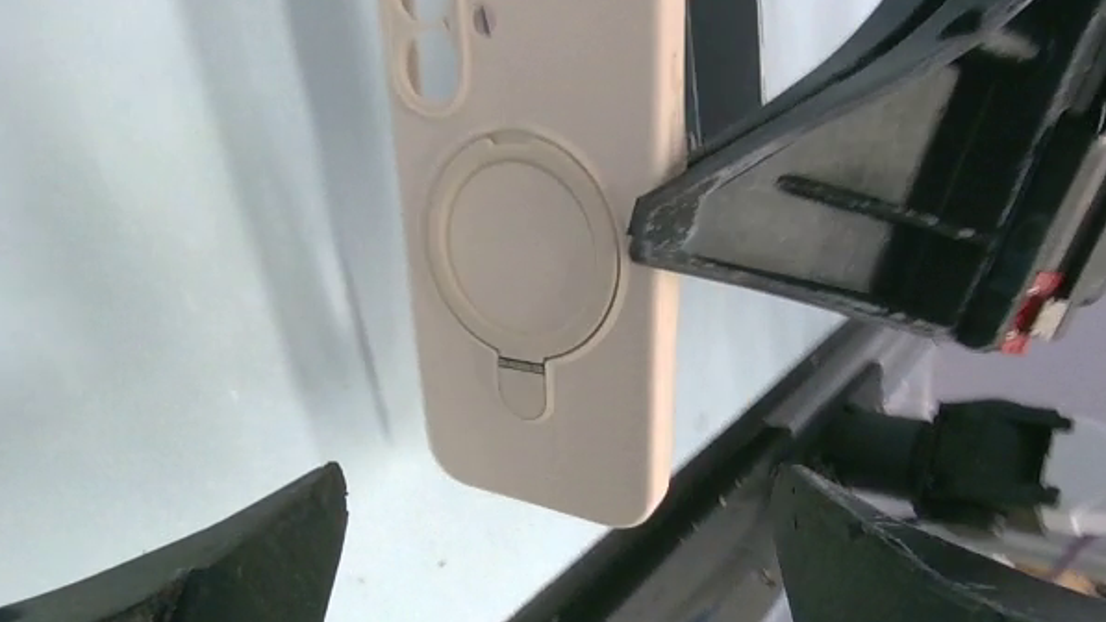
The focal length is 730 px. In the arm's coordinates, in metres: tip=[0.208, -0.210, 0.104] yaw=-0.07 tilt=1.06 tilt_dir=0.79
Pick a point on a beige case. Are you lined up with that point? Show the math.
Beige case: pixel (547, 335)
Going straight down, the gripper lands at: (301, 423)
Gap right in the image ≈ 0.027 m
Gap up in the image ≈ 0.027 m
Image right, in the arm's axes = (cos(yaw), sin(yaw)) = (cos(-0.07), sin(-0.07)) = (0.998, -0.070)
Image up, in the arm's axes = (-sin(yaw), cos(yaw)) = (0.070, 0.998)
Move = gap right × image right + gap up × image up = 0.027 × (0.998, -0.070) + 0.027 × (0.070, 0.998) = (0.029, 0.025) m
Target = tip + move = (0.208, -0.210) + (0.029, 0.025) = (0.237, -0.185) m
Length of the move = √(0.029² + 0.025²) = 0.038 m
Lined up (within 0.02 m)? 0.038 ≥ 0.02, so no
